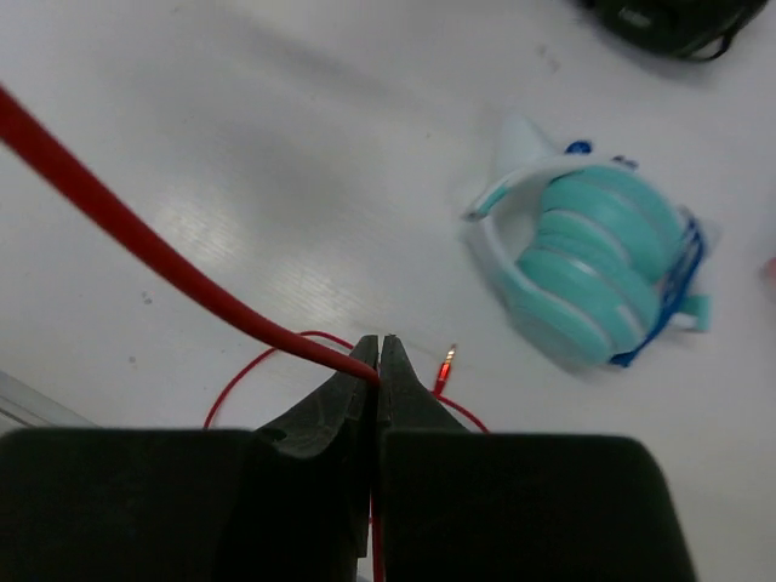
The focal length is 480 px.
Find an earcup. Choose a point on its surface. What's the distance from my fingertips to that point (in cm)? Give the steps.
Where the fingertips would meet: at (379, 348), depth ≈ 14.9 cm
Earcup: at (570, 194), depth ≈ 28.2 cm
Ahead = object depth - fingertip depth = 28.2 - 14.9 = 13.3 cm
Right of the fingertips ≈ 10.8 cm
Down from the fingertips ≈ -7.4 cm
Straight-line distance = sqrt(ahead^2 + right^2 + down^2) = sqrt(13.3^2 + 10.8^2 + (-7.4)^2) = 18.7 cm
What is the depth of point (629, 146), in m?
0.354
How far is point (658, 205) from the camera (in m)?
0.270
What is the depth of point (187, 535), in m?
0.030
